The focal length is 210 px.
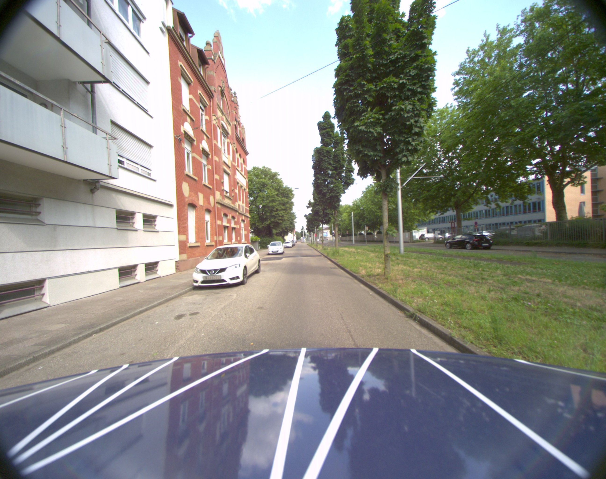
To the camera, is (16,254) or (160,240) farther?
(160,240)

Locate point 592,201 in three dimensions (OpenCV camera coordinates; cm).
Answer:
(5128, -720, 3785)

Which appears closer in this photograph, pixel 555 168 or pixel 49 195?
pixel 49 195

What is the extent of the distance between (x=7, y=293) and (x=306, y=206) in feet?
113

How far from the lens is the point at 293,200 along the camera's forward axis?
45367mm

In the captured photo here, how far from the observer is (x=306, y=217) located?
38.1 metres

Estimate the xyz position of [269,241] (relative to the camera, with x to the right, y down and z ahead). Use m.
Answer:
(-7.09, -0.16, 43.63)

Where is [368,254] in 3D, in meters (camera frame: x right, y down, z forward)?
(5.62, 1.06, 18.51)

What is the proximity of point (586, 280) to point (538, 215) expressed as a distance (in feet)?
149

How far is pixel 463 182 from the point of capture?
21.9 metres

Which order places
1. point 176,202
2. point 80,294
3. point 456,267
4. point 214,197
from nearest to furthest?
point 80,294, point 456,267, point 176,202, point 214,197

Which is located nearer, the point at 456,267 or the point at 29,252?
the point at 29,252

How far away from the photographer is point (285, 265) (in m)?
14.1

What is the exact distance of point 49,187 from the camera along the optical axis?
5538 millimetres

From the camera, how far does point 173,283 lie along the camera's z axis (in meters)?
9.02

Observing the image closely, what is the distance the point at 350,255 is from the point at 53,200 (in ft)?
53.6

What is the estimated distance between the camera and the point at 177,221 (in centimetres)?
1120

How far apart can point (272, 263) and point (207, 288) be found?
8747 mm

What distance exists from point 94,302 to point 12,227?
2616 millimetres

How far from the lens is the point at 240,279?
293 inches

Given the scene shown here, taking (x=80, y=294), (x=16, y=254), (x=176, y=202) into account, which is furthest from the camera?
(x=176, y=202)

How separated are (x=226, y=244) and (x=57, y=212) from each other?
1190 centimetres

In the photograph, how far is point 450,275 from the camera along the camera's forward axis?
785 centimetres
